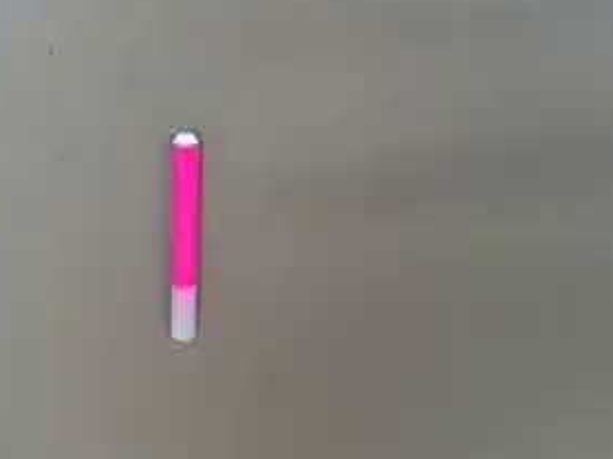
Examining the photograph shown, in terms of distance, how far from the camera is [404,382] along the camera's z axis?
588 millimetres

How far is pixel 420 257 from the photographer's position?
1.849ft

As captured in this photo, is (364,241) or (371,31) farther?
(364,241)

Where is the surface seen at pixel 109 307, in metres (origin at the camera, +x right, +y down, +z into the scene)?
(-0.128, 0.051, 0.547)

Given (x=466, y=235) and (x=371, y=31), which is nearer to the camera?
(x=371, y=31)

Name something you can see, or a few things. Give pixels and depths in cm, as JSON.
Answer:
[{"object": "pink pen", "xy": [186, 237], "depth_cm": 53.3}]

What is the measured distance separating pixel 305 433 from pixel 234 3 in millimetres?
289

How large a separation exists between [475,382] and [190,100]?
270 millimetres

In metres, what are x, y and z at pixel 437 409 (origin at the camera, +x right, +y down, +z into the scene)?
(0.088, 0.122, 0.596)

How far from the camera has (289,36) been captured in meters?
0.514

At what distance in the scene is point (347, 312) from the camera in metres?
0.568

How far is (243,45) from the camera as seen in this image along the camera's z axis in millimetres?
512

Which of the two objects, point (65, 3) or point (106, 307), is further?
point (106, 307)

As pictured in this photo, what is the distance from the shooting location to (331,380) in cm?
58.1

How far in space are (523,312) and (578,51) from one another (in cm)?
17.2

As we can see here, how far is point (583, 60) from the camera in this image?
0.542 m

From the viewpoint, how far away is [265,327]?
1.850ft

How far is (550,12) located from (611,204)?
13.2 cm
